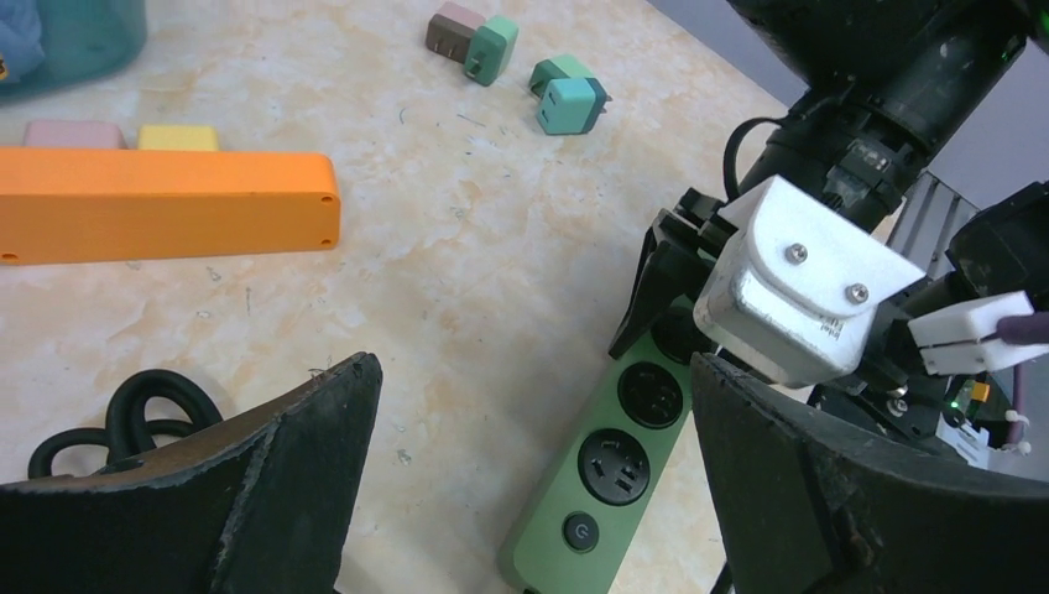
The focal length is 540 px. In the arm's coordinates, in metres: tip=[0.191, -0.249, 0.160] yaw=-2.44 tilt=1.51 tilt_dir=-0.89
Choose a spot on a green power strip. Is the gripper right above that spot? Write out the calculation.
Green power strip: pixel (562, 553)
Going straight down, the gripper lands at: (449, 509)
Offset right in the picture ≈ 0.049 m
Offset up in the picture ≈ -0.023 m
Picture right, in the arm's axes = (cos(yaw), sin(yaw)) = (cos(-2.44), sin(-2.44)) = (-0.764, -0.645)
Picture up, in the arm's axes = (-sin(yaw), cos(yaw)) = (0.645, -0.764)
Move = offset right × picture right + offset up × picture up = 0.049 × (-0.764, -0.645) + (-0.023) × (0.645, -0.764) = (-0.052, -0.014) m
Target = tip + move = (0.191, -0.249) + (-0.052, -0.014) = (0.139, -0.263) m
Length of the move = √((-0.052)² + (-0.014)²) = 0.054 m
Lined up (within 0.02 m)? 0.054 ≥ 0.02, so no
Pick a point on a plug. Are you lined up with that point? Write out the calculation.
Plug: pixel (492, 42)
Going straight down, the gripper lands at: (449, 509)
Offset right in the picture ≈ -0.007 m, ignoring height (the point only appears right of the landing spot because of the viewpoint)
Offset up in the picture ≈ 0.349 m
Picture right, in the arm's axes = (cos(yaw), sin(yaw)) = (cos(-2.44), sin(-2.44)) = (-0.764, -0.645)
Picture up, in the arm's axes = (-sin(yaw), cos(yaw)) = (0.645, -0.764)
Move = offset right × picture right + offset up × picture up = -0.007 × (-0.764, -0.645) + 0.349 × (0.645, -0.764) = (0.230, -0.262) m
Target = tip + move = (0.191, -0.249) + (0.230, -0.262) = (0.421, -0.511) m
Length of the move = √(0.230² + (-0.262)²) = 0.349 m
Lined up (within 0.02 m)? 0.349 ≥ 0.02, so no
